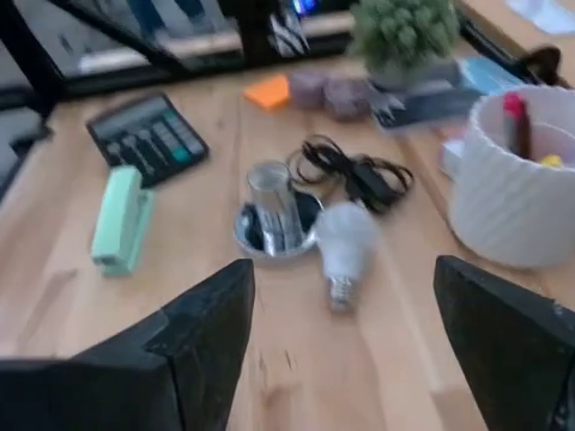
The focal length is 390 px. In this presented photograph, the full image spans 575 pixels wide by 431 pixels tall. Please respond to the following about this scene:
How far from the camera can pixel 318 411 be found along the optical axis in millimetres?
294

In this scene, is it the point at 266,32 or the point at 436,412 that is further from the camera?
the point at 266,32

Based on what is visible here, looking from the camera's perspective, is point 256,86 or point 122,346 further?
point 256,86

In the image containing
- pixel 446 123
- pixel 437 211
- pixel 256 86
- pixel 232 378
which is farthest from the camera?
pixel 256 86

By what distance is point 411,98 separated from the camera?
54.8 cm

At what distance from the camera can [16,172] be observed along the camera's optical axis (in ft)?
1.86

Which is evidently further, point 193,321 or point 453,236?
point 453,236

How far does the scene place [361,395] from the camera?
0.30m

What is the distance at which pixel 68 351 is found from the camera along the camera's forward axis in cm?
36.2

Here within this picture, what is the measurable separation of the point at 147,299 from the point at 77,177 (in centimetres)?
25.1

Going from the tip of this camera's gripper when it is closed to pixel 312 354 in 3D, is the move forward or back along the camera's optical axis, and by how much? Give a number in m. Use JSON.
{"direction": "forward", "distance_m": 0.216}

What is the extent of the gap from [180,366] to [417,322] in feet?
1.00

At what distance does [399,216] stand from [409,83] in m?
0.23

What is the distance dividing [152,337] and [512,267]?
367 millimetres

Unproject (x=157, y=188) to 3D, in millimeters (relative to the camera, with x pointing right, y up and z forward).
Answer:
(-162, 34, 500)

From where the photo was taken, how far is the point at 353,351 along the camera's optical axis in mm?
321

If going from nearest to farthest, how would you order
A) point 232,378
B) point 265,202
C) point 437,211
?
point 232,378 < point 265,202 < point 437,211

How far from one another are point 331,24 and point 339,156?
420 mm

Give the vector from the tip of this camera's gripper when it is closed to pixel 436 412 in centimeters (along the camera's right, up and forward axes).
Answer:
(9.3, -12.7, 17.2)

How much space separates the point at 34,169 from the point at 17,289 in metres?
0.22

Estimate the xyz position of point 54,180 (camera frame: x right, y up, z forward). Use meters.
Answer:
(-0.314, 0.048, 0.545)

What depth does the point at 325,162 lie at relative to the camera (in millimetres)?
471

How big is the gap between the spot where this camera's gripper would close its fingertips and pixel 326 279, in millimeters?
269

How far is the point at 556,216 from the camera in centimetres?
28.9

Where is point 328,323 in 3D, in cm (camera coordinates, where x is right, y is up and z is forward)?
(3.7, -9.5, 34.1)

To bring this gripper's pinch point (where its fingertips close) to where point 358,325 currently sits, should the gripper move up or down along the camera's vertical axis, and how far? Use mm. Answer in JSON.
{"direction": "down", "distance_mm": 78}

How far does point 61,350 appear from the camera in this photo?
1.195 ft
